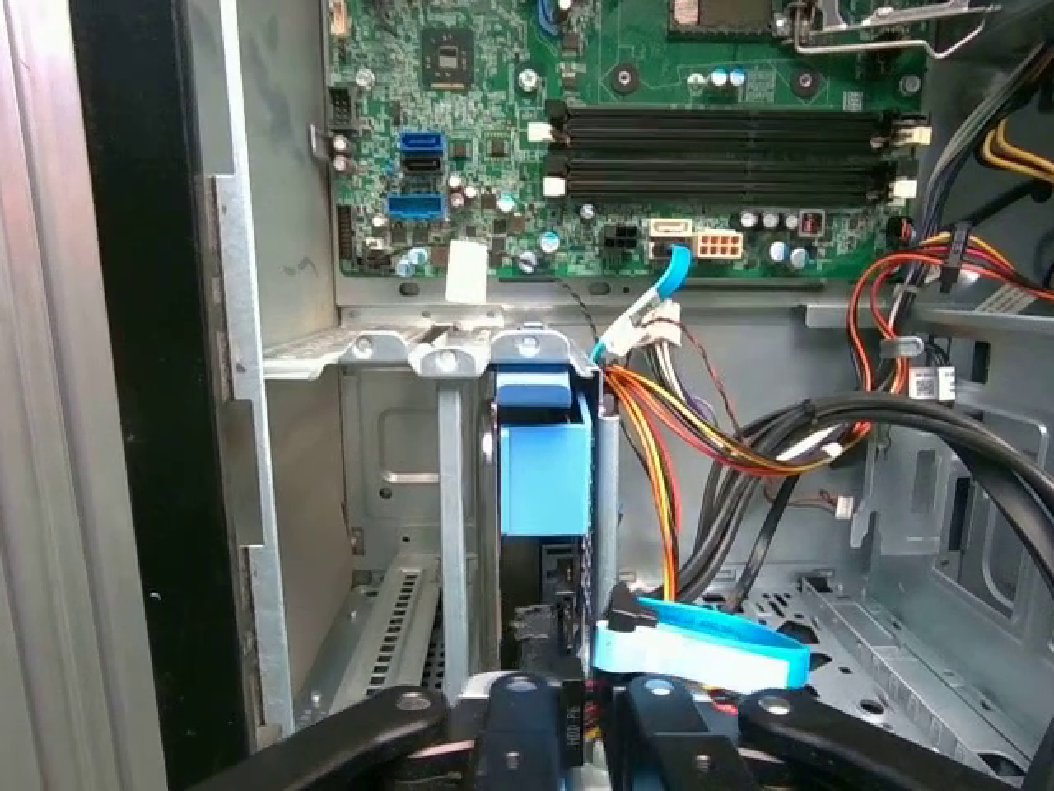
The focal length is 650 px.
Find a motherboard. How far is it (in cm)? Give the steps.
Location: (577, 135)
Opposite edges: (330, 139), (928, 139)
Apparent size = 928 - 330 = 598 px
Real size ≈ 24.1 cm
Depth = focal length × real size / apparent size = 650 × 24.1 / 598 = 26.2 cm
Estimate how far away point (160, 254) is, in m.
0.12
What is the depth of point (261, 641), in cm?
14.6
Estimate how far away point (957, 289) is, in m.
0.27
